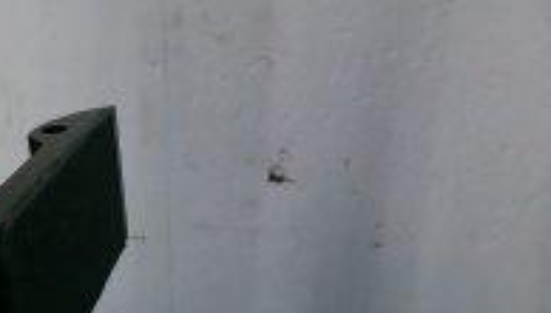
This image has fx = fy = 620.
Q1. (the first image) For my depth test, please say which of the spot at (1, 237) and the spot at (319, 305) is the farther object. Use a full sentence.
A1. Between the spot at (1, 237) and the spot at (319, 305), the more distant from the lens is the spot at (319, 305).

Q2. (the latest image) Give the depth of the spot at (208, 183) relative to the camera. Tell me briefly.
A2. The spot at (208, 183) sits 0.222 m from the camera.

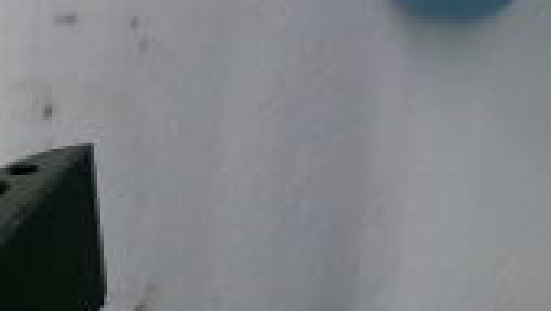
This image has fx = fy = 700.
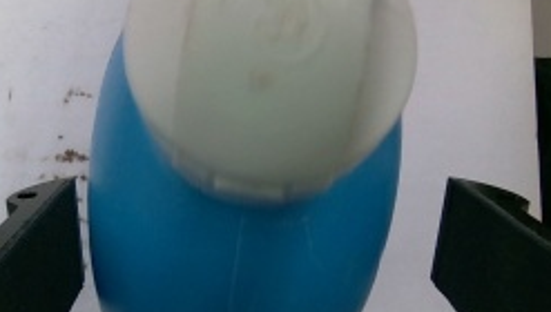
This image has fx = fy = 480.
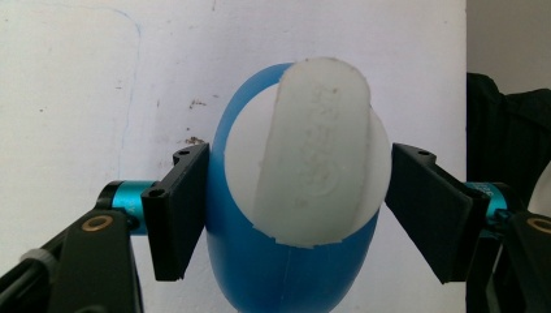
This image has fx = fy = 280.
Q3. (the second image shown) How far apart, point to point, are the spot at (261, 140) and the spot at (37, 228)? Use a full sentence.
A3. The estimated distance from the spot at (37, 228) to the spot at (261, 140) is 0.148 m.

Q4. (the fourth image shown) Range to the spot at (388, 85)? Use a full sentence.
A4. Along the camera's viewing axis, the spot at (388, 85) is 0.253 m out.

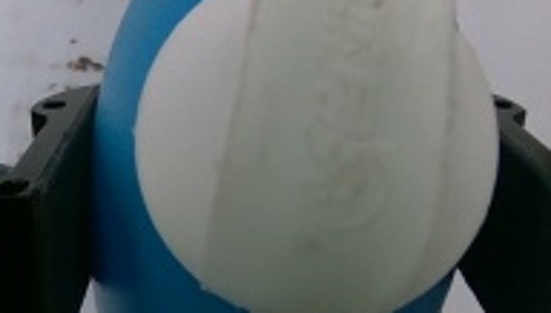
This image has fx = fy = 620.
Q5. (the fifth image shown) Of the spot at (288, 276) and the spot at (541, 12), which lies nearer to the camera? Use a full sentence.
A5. Between the spot at (288, 276) and the spot at (541, 12), the lens is nearest to the spot at (288, 276).

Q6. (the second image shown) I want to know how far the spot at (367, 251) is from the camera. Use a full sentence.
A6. Seen from the camera, the spot at (367, 251) lies at a depth of 0.228 m.

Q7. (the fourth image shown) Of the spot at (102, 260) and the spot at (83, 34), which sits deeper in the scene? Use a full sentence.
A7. For the spot at (102, 260) versus the spot at (83, 34), the deeper object is the spot at (83, 34).

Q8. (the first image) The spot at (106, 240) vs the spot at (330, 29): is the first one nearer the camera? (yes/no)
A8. Yes

